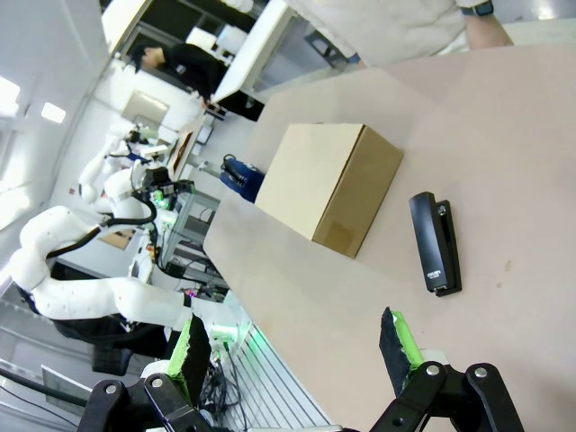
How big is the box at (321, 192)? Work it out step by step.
True size ≈ 18.1 cm
Endpoints: (302, 234), (354, 124)
Apparent size = √((354 - 302)² + (234 - 124)²) = 122 px
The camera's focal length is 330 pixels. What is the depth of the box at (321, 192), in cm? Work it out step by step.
Distance = focal length · true size / apparent size = 330 · 18.1 / 122 = 49.0 cm
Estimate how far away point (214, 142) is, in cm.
530.5
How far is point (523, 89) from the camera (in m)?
0.317
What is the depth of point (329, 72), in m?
2.811
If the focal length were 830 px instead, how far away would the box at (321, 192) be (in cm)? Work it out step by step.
Distance = focal length · true size / apparent size = 830 · 18.1 / 122 = 123.1 cm
